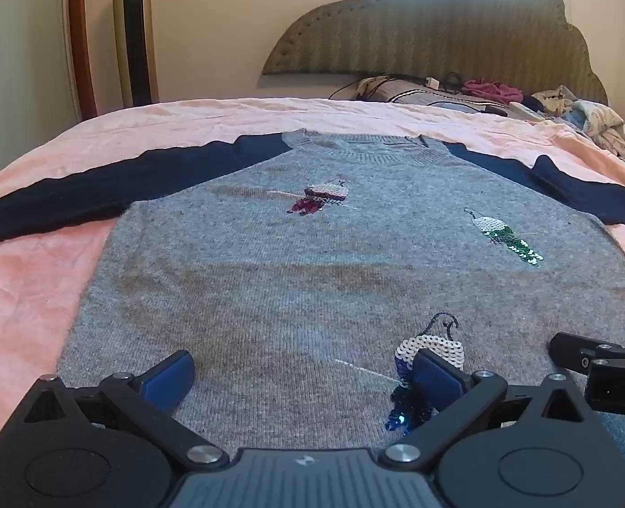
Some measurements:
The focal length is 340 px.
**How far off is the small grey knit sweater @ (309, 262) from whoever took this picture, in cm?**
roughly 19.2 centimeters

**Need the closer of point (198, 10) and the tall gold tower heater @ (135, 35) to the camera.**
the tall gold tower heater @ (135, 35)

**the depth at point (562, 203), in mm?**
roughly 279 millimeters

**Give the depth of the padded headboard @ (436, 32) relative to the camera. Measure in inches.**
roughly 43.0 inches

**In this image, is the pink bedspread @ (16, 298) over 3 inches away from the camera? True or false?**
true

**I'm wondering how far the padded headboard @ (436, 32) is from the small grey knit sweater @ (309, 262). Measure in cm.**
roughly 138.1 centimeters

